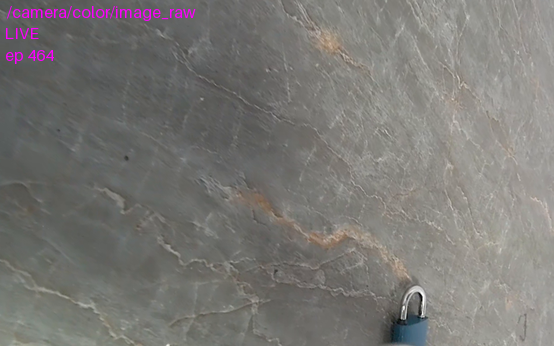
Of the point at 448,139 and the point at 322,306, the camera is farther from the point at 448,139.
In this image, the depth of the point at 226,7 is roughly 21.6 cm.
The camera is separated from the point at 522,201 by 42.8 cm.
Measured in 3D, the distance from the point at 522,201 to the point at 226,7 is 39.7 cm.
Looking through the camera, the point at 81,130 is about 18.5 cm away.
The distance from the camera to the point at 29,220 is 17.7 cm.
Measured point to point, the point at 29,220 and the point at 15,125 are 3.3 cm apart.
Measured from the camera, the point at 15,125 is 17.5 cm away.
